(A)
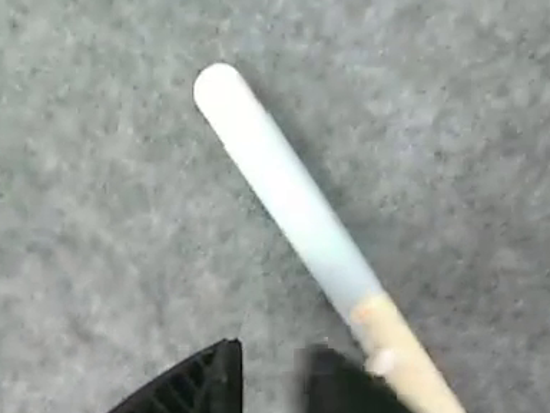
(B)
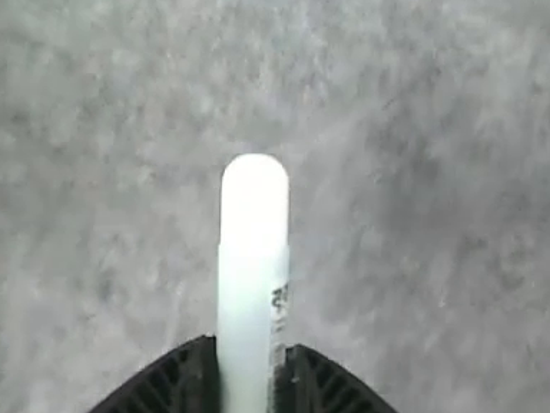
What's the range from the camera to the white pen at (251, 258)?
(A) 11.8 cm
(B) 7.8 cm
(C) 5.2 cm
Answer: (A) 11.8 cm
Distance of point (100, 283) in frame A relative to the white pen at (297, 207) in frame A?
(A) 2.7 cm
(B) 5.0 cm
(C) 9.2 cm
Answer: (B) 5.0 cm
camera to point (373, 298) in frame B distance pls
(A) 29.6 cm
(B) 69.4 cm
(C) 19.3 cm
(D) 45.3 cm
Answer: (C) 19.3 cm
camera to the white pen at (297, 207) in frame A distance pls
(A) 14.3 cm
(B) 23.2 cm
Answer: (A) 14.3 cm
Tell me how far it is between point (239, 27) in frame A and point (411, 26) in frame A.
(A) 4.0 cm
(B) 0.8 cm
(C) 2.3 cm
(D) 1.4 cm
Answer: (A) 4.0 cm
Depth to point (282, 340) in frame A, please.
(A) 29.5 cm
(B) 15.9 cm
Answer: (B) 15.9 cm
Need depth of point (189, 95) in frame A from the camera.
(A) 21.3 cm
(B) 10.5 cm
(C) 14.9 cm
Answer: (C) 14.9 cm
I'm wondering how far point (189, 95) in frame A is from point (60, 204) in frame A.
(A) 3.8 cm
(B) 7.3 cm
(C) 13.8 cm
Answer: (A) 3.8 cm
